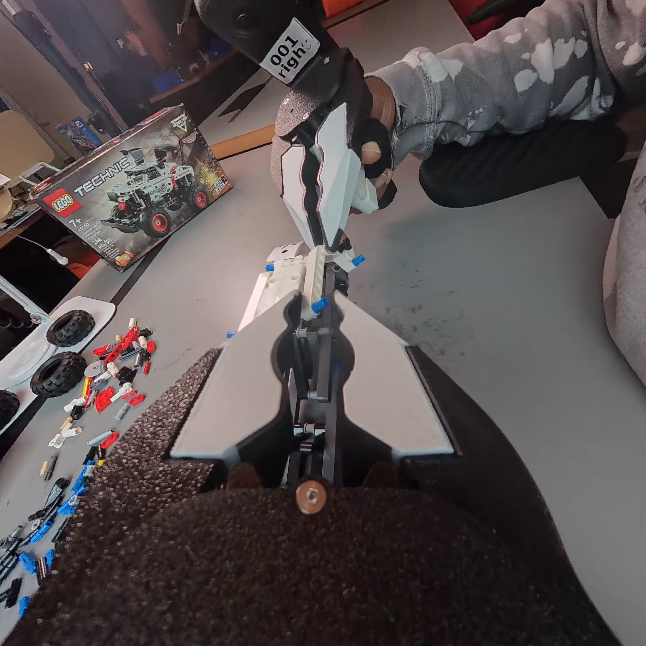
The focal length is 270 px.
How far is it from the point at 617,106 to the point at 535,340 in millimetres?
280

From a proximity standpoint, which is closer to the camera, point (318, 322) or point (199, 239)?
point (318, 322)

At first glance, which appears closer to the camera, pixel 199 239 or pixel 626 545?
pixel 626 545

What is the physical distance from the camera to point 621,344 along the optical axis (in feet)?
0.535

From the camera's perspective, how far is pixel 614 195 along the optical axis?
239 mm

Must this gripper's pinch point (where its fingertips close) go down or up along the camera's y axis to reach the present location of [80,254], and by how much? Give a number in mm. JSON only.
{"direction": "up", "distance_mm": 453}

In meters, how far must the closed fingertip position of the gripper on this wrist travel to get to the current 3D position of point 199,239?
0.391

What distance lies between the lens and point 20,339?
1920 mm

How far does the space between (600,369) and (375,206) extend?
0.183m

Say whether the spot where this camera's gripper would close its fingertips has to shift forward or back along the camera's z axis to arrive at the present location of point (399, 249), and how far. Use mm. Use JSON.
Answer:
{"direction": "forward", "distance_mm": 135}

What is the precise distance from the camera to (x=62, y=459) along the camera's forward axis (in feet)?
0.865

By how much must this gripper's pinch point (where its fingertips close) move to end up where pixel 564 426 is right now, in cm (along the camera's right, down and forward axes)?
(13.9, 7.4, 0.4)

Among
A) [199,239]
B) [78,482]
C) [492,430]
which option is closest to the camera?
[492,430]

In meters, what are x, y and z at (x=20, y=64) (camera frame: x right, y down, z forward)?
(-3.149, -2.690, 2.823)

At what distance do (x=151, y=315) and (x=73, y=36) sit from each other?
11.586 feet

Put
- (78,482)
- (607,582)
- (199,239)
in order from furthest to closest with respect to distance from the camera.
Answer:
1. (199,239)
2. (78,482)
3. (607,582)

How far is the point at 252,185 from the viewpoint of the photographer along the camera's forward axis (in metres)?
0.521

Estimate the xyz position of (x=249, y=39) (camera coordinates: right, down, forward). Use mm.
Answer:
(-50, -194, 185)

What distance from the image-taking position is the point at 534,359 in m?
0.182

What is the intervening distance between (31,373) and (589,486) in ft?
1.872

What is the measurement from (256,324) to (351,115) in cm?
16.1

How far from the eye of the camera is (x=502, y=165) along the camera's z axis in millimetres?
283

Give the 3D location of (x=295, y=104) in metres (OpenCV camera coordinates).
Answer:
(-0.022, -0.176, 0.218)

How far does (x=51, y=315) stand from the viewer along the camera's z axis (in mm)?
458

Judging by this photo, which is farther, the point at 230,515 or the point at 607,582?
the point at 607,582

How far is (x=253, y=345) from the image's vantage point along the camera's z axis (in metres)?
0.097

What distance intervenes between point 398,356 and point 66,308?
0.582m
